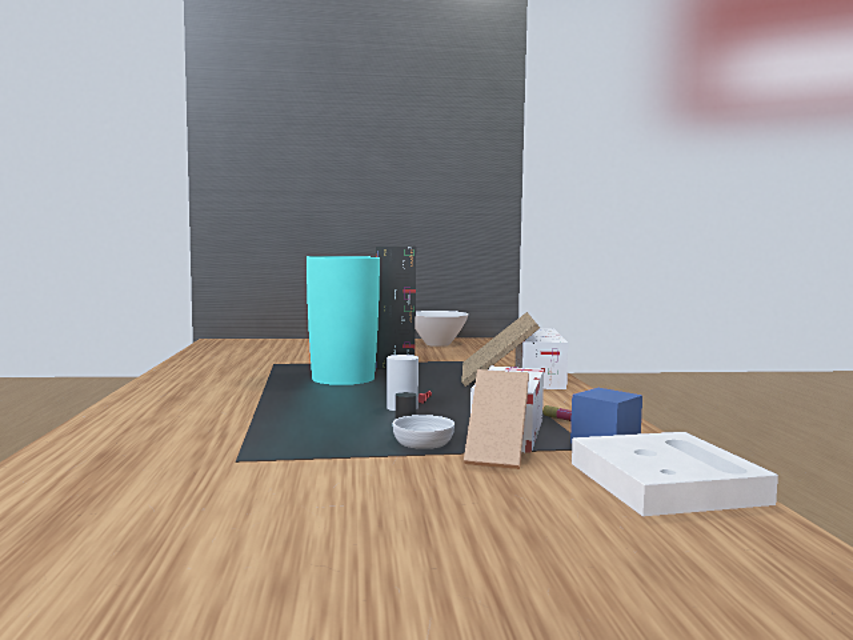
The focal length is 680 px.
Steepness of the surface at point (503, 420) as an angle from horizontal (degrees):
49
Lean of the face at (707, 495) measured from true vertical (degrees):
0
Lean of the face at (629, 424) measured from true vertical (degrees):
0
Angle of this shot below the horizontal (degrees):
6
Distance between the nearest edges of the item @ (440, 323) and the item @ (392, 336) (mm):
117
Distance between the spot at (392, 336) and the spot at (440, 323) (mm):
199
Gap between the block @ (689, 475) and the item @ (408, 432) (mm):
100
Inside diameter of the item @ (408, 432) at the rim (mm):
49
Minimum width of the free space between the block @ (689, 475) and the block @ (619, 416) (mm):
12
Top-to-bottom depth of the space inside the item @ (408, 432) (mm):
12
